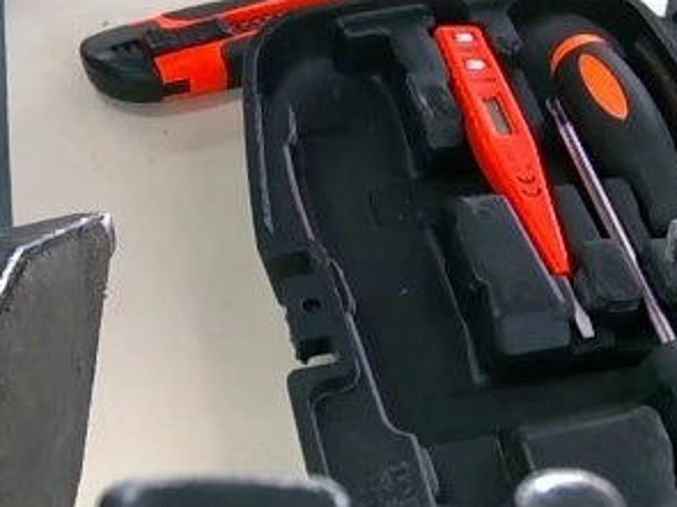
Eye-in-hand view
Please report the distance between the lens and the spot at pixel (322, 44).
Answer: The spot at pixel (322, 44) sits about 0.300 meters away.
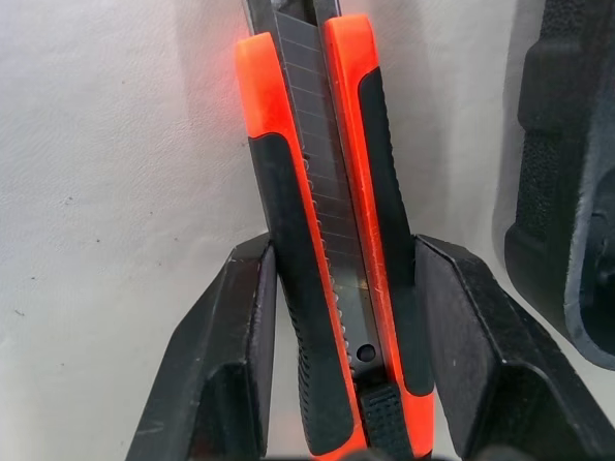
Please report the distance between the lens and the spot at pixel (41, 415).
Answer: The spot at pixel (41, 415) sits about 0.117 meters away.
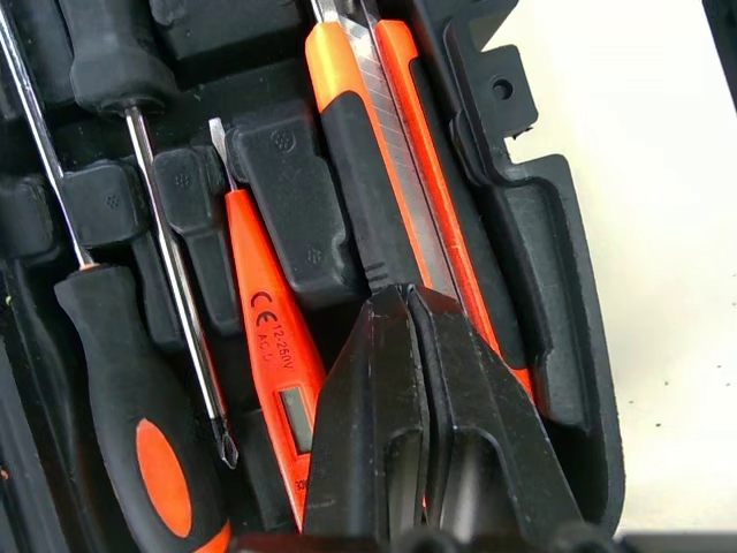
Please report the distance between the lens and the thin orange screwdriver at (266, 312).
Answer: The thin orange screwdriver at (266, 312) sits about 0.111 meters away.
